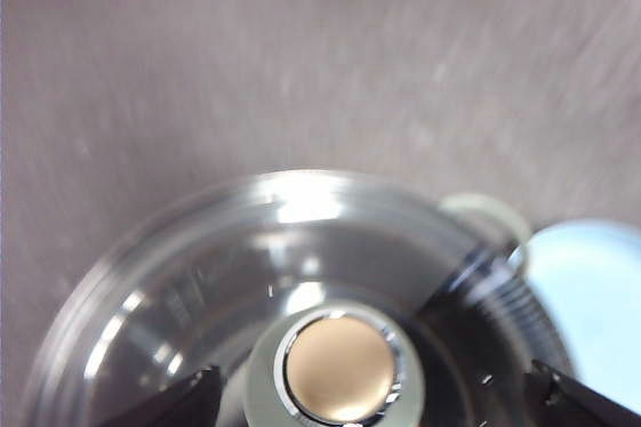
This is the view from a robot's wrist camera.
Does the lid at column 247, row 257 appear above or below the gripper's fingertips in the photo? above
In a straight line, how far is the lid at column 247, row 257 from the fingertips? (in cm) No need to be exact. 15 cm
